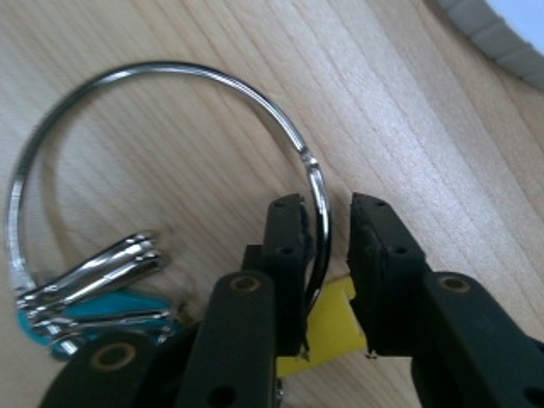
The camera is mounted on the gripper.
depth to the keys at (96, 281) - 0.11 m
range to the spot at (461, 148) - 0.11 m
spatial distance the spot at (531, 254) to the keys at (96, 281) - 0.13 m
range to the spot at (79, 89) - 0.11 m
